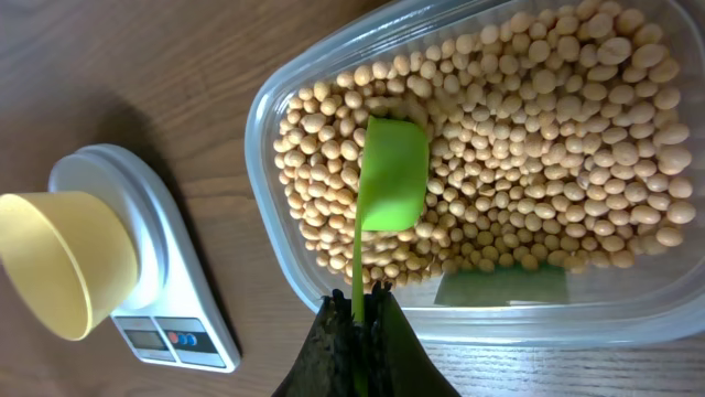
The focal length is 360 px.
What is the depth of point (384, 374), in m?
0.061
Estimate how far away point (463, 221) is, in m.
0.148
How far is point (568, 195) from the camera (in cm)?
12.9
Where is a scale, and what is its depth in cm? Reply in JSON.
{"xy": [167, 320], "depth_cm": 32.2}
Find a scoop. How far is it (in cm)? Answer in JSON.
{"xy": [394, 160], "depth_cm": 12.6}
